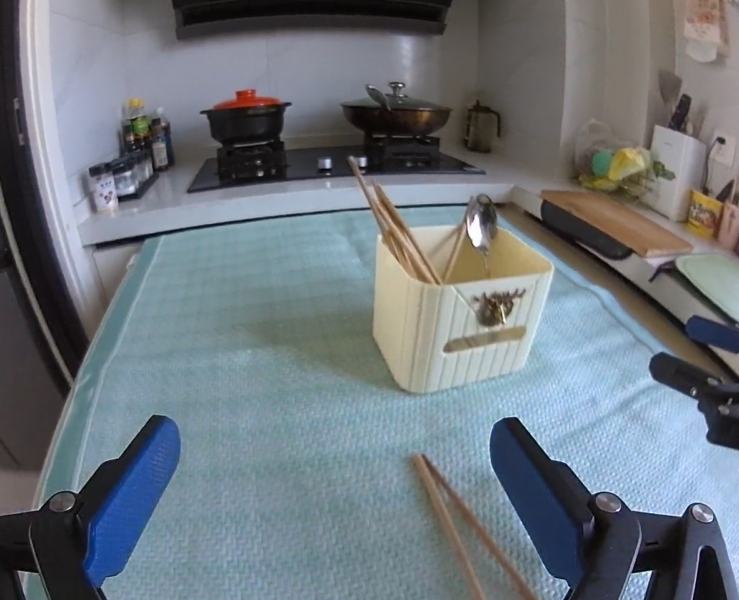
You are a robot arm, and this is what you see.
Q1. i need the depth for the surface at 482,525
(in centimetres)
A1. 25.1cm.

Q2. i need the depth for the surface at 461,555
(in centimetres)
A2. 22.7cm.

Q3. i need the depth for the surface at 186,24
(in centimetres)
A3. 84.8cm.

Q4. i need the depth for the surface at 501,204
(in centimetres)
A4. 92.0cm.

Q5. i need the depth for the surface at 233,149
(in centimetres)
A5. 92.6cm.

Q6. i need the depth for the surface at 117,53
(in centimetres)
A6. 80.9cm.

